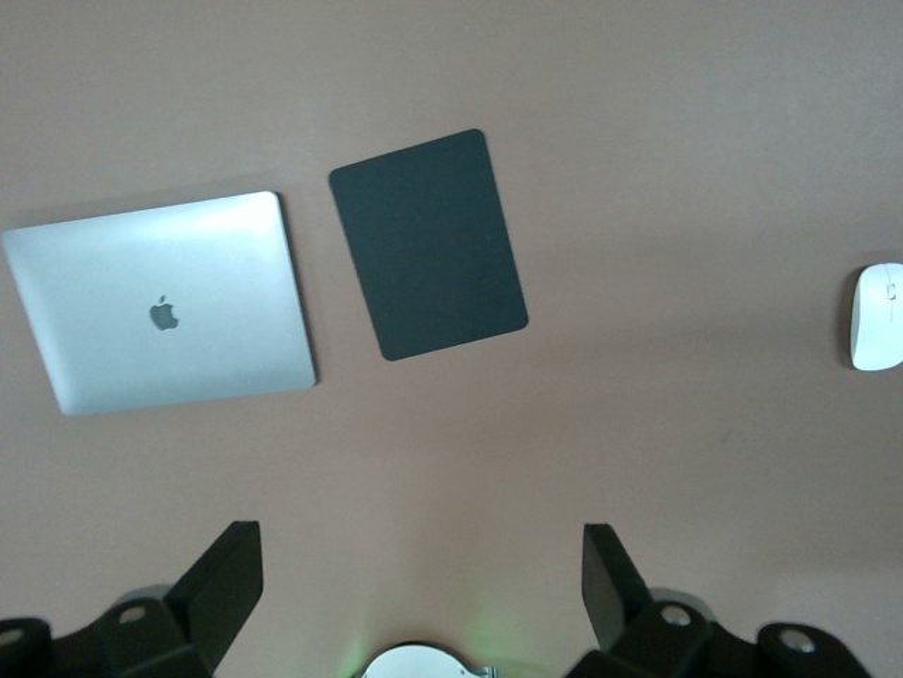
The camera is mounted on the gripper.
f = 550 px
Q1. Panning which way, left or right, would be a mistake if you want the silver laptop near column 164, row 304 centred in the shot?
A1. right

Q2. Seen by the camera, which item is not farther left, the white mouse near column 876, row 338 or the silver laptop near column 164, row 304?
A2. the white mouse

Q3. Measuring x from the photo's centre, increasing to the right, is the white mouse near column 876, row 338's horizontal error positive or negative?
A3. positive

